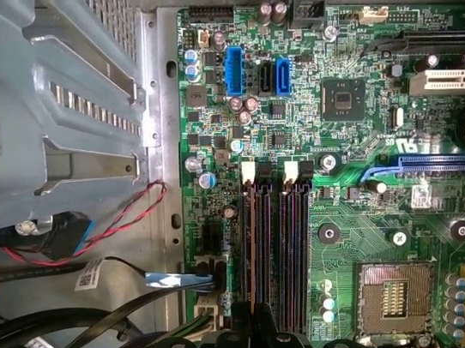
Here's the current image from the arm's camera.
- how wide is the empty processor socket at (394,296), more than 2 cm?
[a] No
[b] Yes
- [b] Yes
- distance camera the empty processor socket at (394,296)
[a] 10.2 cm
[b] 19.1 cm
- [b] 19.1 cm
